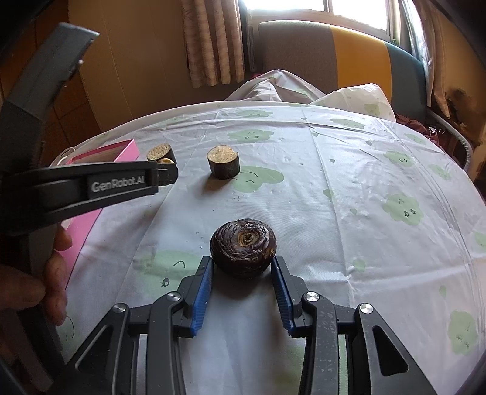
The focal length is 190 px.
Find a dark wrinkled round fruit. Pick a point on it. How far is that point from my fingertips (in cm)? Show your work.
Where the fingertips would meet: at (242, 263), depth ≈ 12.9 cm
Dark wrinkled round fruit: at (243, 247), depth ≈ 11.3 cm
Forward = object depth − fingertip depth = 11.3 − 12.9 = -1.6 cm
Right of the fingertips ≈ 0.0 cm
Down from the fingertips ≈ -1.5 cm
Straight-line distance = √(forward² + right² + down²) = √((-1.6)² + 0.0² + (-1.5)²) = 2.2 cm
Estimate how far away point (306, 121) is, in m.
0.283
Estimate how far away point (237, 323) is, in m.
0.100
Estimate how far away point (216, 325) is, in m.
0.100
